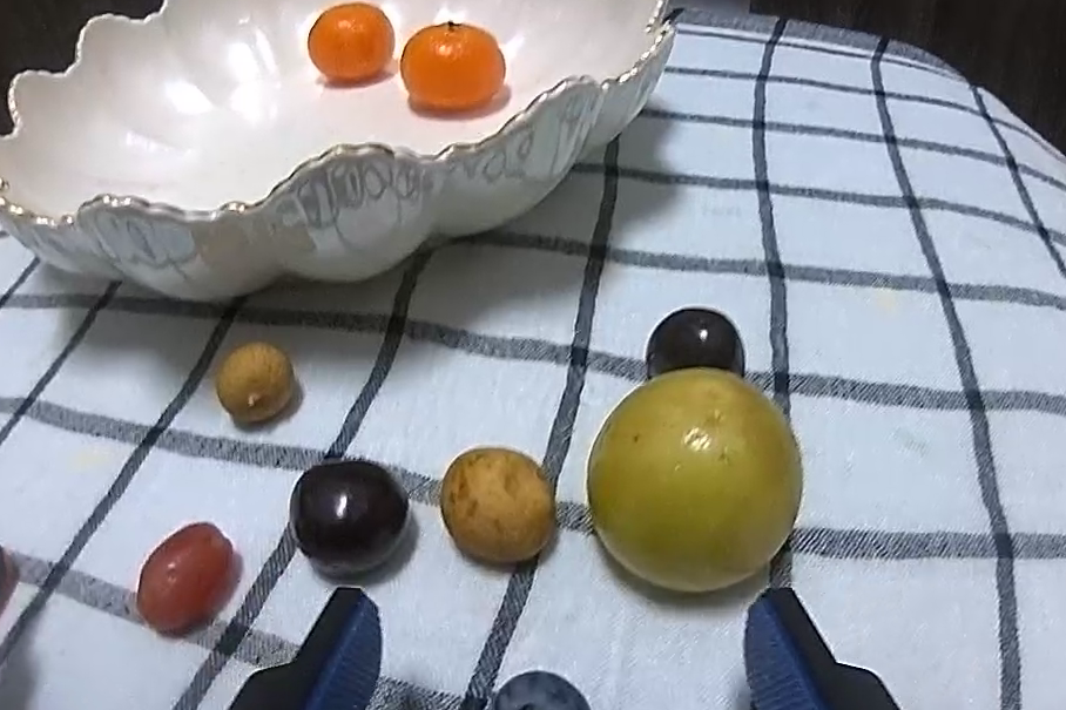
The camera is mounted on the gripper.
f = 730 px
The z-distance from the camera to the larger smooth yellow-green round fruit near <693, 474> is 138 mm.
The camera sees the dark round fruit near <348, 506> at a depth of 155 mm.
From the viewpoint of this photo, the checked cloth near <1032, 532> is 161 mm away.
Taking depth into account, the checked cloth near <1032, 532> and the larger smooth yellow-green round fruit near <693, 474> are 104 mm apart.
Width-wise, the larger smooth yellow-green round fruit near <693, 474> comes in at 45 mm.
